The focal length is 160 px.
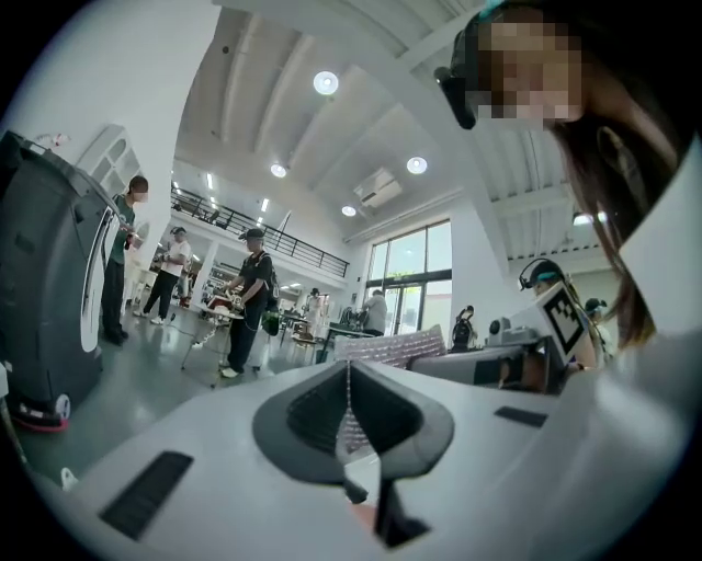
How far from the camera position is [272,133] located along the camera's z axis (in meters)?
4.180

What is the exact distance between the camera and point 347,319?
2.582 m

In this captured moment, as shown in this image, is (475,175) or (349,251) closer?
(475,175)

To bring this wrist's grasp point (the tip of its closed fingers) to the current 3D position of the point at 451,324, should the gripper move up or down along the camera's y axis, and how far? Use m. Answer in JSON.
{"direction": "down", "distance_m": 0.984}

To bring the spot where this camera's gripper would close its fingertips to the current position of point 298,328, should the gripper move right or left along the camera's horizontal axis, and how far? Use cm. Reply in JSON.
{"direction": "left", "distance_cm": 92.1}

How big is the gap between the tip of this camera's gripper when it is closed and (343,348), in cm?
2.0

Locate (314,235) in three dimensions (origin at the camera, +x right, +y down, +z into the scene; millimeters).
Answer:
(-1445, -1873, 6662)

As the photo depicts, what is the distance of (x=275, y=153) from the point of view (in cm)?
491.2

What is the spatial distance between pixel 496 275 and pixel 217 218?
8438 millimetres

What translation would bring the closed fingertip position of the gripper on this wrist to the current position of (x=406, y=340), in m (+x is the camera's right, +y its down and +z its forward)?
(0.045, 0.002, 0.033)

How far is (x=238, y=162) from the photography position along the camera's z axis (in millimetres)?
4595

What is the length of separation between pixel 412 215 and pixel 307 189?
432.4 cm

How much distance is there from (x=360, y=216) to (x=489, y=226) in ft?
18.489

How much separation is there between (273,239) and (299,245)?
1040 millimetres

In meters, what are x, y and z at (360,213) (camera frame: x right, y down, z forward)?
(0.452, -2.681, 6.327)

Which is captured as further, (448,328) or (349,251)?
(349,251)

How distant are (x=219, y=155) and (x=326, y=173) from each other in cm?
401.4

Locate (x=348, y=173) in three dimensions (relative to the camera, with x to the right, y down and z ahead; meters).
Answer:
(-0.026, -3.720, 5.187)

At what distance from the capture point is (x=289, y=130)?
4.124 metres

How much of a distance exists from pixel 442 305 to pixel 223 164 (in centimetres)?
842.8

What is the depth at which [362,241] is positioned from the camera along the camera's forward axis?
715.9 centimetres

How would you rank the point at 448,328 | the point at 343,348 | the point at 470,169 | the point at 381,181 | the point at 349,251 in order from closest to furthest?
1. the point at 343,348
2. the point at 470,169
3. the point at 448,328
4. the point at 381,181
5. the point at 349,251

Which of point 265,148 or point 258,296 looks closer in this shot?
point 258,296

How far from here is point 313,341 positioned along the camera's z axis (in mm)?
2645

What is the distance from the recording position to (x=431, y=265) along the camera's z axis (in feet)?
15.107

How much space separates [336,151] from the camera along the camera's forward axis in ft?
15.102

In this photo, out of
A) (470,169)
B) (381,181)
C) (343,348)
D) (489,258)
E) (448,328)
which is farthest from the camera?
(381,181)
